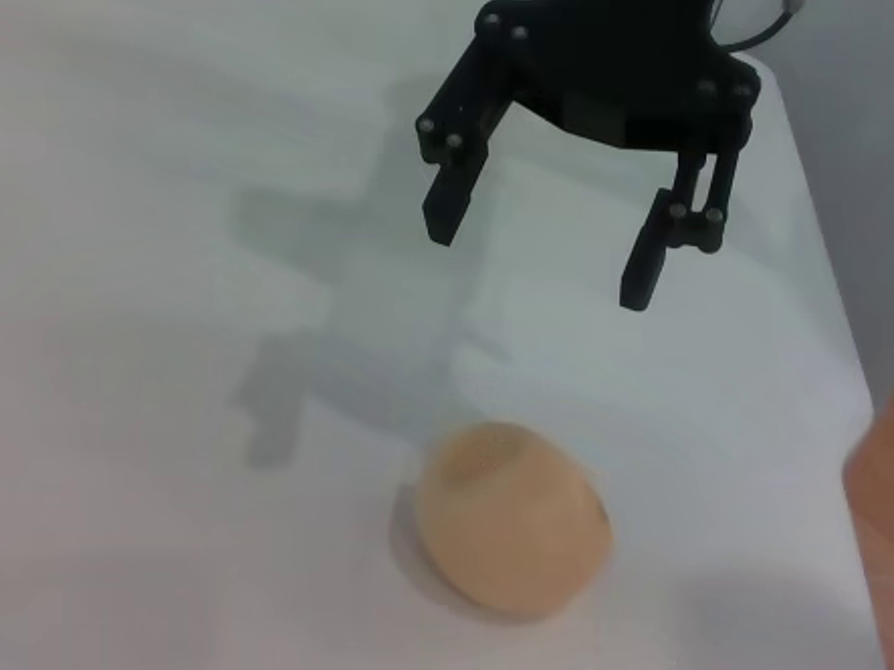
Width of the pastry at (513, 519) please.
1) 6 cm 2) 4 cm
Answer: 1
